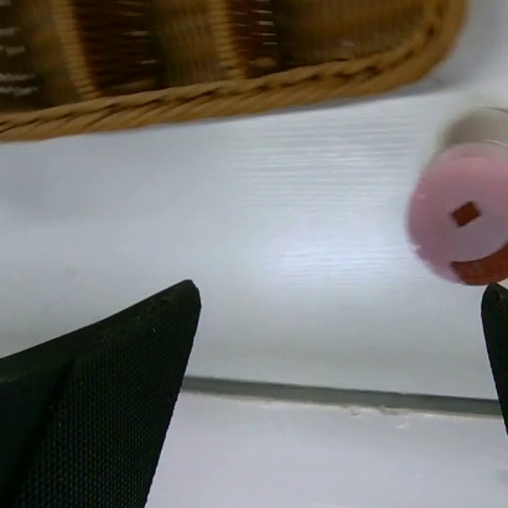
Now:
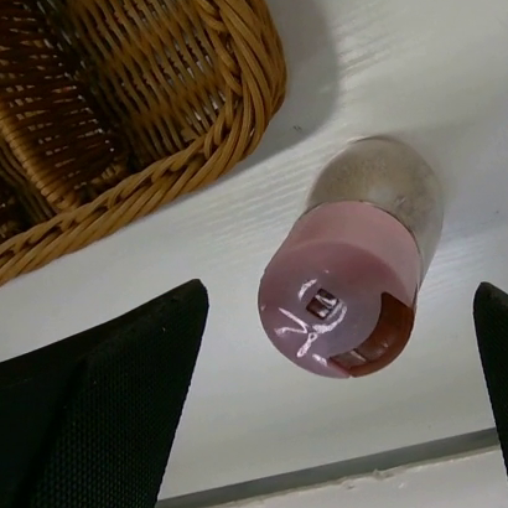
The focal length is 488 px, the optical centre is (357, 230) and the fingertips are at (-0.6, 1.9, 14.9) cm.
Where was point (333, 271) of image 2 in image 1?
[490, 186]
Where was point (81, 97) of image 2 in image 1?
out of view
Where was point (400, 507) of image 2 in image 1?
[393, 445]
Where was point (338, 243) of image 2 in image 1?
[500, 165]
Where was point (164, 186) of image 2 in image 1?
[328, 85]
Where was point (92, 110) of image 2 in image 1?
[270, 3]
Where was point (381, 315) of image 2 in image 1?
out of view
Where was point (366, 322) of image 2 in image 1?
[495, 241]
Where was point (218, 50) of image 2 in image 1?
out of view
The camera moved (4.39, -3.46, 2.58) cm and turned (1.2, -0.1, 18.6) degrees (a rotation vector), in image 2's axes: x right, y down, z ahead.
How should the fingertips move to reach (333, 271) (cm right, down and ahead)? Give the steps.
In image 1: (490, 186)
Lens distortion: small
Corrected for the turn = (490, 186) rotated by (-1.2, 0.1, -18.6) degrees = (471, 156)
Shift in x = 471 - 333 = 138 px
Pixels from centre = 471 - 357 = 114 px
Depth = (focal length × move right - pixels from centre × move ahead) / shift = (488 × 4.39 - 114 × 2.58) / 138 = (2142.32 - 294.12) / 138 = 1848.2 / 138 = 13.4 cm
Right of the camera = (x - centre x) × depth / focal length = (333 - 357) × 13.4 / 488 = -0.7 cm
Down from the camera = (y - centre y) × depth / focal length = (271 - 230) × 13.4 / 488 = 1.1 cm
From the fingertips = (right, down, depth) - fingertips = (-0.7, 1.1, 13.4) - (-0.6, 1.9, 14.9) = (-0.1, -0.8, -1.5) cm
Between the fingers? maybe
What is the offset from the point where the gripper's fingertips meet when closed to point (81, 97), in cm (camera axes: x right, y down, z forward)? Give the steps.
In image 1: out of view, so can't triangulate
Depth ≈ 22.4 cm
Right of the camera ≈ -12.9 cm
Down from the camera ≈ -6.2 cm
From the fingertips = (right, down, depth) - fingertips = (-12.9, -6.2, 22.4) - (-0.6, 1.9, 14.9) = (-12.3, -8.1, 7.5) cm
Between the fingers? no
